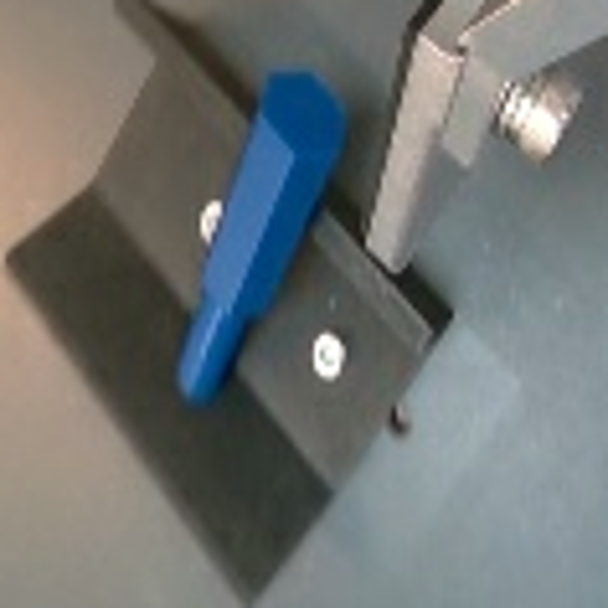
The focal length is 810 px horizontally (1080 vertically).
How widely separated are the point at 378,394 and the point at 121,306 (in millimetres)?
88

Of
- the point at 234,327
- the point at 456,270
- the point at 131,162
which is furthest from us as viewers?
the point at 131,162

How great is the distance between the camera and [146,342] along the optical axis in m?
0.269

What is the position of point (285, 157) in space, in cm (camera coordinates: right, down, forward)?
(-0.4, -2.6, 18.7)

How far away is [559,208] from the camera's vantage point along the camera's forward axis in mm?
253

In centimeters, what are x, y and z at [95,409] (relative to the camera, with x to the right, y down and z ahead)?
(-7.9, 3.0, 30.1)

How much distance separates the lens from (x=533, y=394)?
25.8 centimetres

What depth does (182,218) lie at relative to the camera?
0.916 ft

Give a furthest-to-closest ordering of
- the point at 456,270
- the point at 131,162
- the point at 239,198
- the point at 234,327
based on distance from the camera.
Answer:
1. the point at 131,162
2. the point at 456,270
3. the point at 234,327
4. the point at 239,198

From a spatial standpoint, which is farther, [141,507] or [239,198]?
[141,507]

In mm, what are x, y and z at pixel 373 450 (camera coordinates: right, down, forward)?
(21, 35, 272)

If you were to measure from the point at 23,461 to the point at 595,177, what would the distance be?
21.8 centimetres

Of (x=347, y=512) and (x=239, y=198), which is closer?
(x=239, y=198)

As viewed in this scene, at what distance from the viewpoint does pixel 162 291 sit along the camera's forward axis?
0.916 feet

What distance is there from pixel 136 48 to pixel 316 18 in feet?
0.226

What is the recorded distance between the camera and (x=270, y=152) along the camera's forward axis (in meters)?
0.191

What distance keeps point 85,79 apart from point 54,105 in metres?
0.016

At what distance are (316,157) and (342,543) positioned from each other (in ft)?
0.400

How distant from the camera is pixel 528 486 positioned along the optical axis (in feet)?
0.851

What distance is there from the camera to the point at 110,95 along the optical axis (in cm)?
29.3

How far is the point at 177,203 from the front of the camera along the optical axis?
0.917 feet

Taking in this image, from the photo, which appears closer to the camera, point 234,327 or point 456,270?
point 234,327

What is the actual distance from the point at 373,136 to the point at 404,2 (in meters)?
0.034
